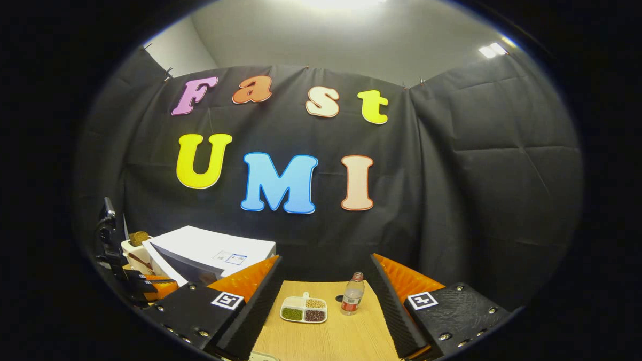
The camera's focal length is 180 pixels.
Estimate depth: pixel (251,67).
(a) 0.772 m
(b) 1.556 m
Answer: (a)
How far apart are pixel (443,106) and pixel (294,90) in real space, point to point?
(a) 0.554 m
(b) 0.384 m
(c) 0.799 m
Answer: (c)
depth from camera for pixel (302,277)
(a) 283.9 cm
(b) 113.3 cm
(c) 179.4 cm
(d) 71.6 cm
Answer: (d)
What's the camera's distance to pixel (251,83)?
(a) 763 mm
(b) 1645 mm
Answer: (a)
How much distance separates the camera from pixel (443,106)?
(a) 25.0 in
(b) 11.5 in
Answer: (a)
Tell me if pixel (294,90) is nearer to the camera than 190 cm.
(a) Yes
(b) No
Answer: (a)
